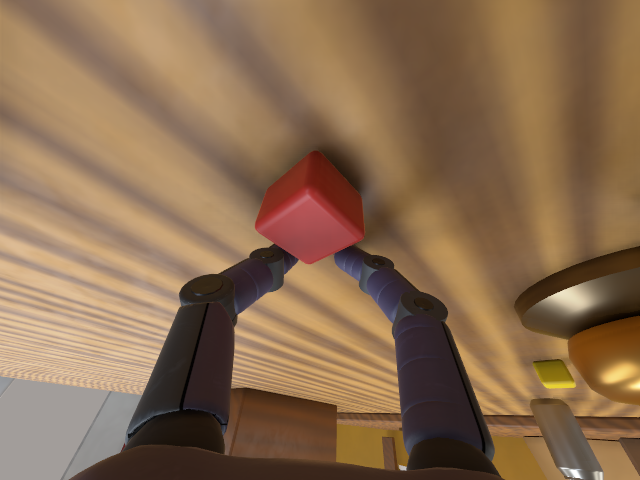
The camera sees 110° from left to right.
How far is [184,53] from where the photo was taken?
0.245 feet

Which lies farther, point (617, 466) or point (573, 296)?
point (617, 466)

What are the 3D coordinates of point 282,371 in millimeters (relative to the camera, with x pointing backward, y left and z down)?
(-470, 78, 274)

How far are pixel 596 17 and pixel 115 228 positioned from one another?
0.761ft

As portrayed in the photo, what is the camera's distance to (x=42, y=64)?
80 millimetres

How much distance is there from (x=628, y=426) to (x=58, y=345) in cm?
152.7

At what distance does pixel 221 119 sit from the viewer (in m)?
0.090

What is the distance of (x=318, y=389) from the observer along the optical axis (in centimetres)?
63.2

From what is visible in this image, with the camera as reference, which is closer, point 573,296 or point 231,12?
point 231,12

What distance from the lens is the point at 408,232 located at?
132 millimetres

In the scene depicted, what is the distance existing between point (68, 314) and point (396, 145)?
1.363ft

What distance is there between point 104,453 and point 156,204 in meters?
4.227

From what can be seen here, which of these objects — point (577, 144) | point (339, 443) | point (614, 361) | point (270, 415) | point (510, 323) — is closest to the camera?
point (577, 144)

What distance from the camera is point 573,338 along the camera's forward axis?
15.6cm

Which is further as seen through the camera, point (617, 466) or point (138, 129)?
point (617, 466)

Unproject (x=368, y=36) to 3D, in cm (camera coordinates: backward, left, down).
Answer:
(-6.9, -1.5, -6.2)

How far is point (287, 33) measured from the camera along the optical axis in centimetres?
6.9

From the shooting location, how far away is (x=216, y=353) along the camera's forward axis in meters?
0.064

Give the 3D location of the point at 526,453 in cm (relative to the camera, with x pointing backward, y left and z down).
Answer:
(-154.4, -141.1, 145.9)

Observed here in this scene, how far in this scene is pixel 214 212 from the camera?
0.426 ft

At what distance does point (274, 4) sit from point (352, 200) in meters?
0.067

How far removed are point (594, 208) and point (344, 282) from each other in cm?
14.3

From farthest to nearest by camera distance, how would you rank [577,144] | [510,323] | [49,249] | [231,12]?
[510,323] > [49,249] > [577,144] > [231,12]
